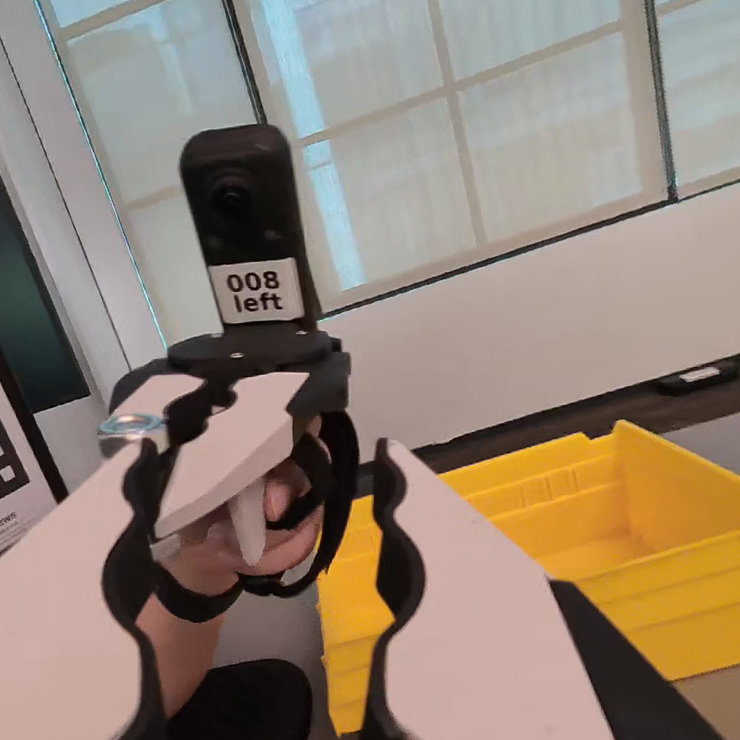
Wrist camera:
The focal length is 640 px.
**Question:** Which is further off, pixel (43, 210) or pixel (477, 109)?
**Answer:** pixel (477, 109)

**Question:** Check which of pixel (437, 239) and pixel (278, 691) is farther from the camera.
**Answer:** pixel (437, 239)

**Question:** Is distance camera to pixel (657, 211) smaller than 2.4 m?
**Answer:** no

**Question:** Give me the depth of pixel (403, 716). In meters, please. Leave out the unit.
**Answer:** 0.07

